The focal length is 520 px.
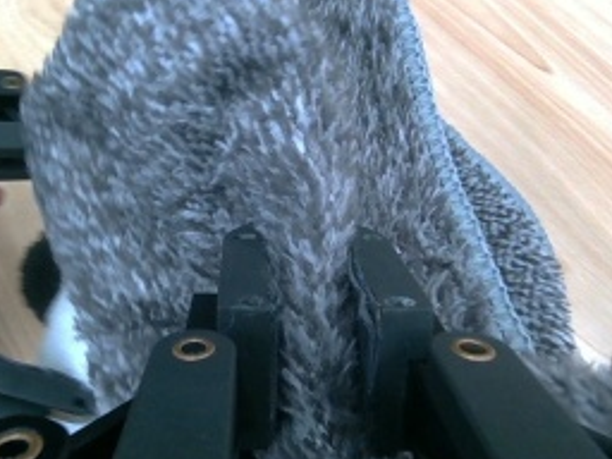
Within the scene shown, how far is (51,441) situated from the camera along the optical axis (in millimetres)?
55

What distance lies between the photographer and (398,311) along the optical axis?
0.249 ft

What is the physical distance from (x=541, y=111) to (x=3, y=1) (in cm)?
31.0

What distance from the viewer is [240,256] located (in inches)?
3.51

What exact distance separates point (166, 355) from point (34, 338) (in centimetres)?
19.8

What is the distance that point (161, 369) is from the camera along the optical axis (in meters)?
0.065

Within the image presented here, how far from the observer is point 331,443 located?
0.270 ft

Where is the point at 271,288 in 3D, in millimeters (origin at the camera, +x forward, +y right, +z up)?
(82, -6, -9)

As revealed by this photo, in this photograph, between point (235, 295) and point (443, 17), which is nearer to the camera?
point (235, 295)

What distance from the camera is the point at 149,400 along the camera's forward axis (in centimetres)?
5.9

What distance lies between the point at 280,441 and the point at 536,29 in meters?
0.243

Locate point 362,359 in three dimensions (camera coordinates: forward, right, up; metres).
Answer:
(0.084, 0.009, -0.021)

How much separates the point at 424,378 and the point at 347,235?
0.030m

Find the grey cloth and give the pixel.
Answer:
(256,106)

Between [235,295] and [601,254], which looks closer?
[235,295]

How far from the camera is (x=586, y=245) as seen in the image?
21.9 centimetres

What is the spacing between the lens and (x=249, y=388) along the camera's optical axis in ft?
0.249

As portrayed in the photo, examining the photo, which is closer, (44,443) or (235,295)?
(44,443)
